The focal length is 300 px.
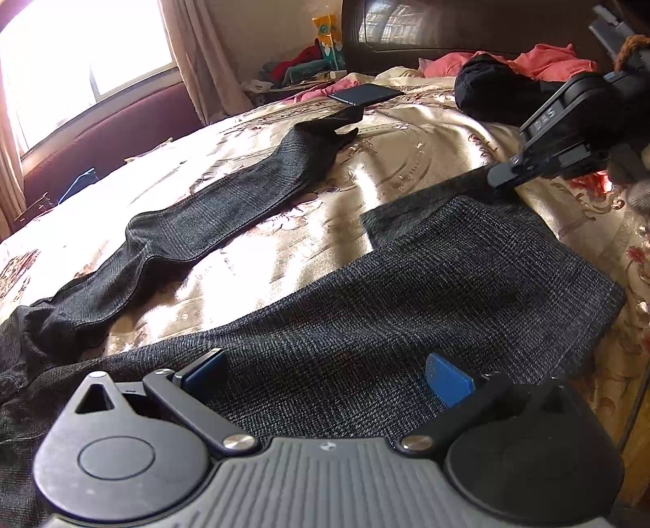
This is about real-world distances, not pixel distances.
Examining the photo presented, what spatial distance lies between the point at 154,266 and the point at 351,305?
0.198m

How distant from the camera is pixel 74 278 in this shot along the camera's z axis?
0.986 feet

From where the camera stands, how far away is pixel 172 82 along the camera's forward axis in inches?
59.39

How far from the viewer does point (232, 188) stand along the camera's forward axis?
387mm

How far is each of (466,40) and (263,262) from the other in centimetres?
109.5

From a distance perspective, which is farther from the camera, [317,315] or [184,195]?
[184,195]

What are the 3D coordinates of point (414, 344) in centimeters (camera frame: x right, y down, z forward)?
(4.8, 3.4, 15.6)

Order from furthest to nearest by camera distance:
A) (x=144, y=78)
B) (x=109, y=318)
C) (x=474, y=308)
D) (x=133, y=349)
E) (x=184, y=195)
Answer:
(x=144, y=78)
(x=184, y=195)
(x=109, y=318)
(x=133, y=349)
(x=474, y=308)

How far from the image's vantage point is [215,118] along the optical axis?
1.655 meters

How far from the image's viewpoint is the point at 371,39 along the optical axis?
1046 millimetres

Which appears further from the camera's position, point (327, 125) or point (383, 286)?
point (327, 125)

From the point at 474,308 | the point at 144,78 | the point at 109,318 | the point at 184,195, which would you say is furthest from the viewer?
the point at 144,78

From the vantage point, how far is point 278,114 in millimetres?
737

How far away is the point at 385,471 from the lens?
5.2 cm

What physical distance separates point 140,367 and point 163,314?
6.7cm

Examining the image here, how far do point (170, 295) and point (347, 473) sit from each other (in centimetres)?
25.0

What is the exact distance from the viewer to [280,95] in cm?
147.2

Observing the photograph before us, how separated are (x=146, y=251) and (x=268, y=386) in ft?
0.661

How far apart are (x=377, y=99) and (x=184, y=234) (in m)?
0.674

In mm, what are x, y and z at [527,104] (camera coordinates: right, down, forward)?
(346, -303, 364)

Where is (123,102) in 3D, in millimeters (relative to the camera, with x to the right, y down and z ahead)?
(-1364, -1203, 1412)

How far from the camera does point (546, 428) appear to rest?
0.175ft

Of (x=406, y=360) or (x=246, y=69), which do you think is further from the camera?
(x=246, y=69)
